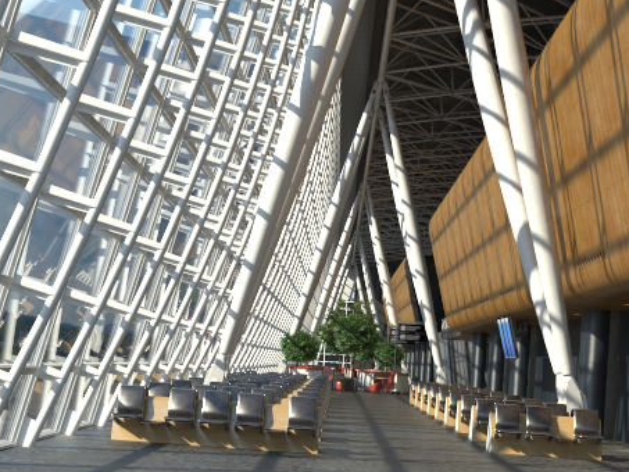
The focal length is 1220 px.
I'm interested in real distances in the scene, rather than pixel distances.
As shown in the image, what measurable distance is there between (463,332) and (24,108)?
4405cm

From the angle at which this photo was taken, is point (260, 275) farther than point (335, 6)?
Yes

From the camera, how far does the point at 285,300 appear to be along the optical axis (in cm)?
5715

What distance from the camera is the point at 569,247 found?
1020 inches

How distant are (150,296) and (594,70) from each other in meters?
9.34

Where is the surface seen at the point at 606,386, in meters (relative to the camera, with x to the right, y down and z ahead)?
(6.86, 3.60, 29.82)

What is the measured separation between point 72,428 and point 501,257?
61.8 feet

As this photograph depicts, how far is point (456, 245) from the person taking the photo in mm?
46306

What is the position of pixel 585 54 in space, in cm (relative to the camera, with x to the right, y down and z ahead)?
(452, -302, 2182)

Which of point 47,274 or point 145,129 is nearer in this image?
point 47,274

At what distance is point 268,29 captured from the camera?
886 inches

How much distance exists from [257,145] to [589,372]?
11092 millimetres

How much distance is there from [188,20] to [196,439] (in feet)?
21.9

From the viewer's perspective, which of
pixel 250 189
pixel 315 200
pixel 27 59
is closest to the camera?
pixel 27 59

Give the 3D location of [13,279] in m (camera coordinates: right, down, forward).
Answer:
(-3.51, 0.50, 14.03)

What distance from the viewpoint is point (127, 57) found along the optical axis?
16653 mm

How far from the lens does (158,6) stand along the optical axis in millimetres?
17704

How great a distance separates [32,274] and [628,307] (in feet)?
55.3

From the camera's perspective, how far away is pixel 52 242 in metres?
15.6

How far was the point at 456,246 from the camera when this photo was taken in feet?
152

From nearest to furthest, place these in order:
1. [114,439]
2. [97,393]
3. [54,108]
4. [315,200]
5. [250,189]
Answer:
[54,108]
[114,439]
[97,393]
[250,189]
[315,200]

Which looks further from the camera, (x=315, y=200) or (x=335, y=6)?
(x=315, y=200)

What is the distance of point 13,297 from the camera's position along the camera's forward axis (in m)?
14.5
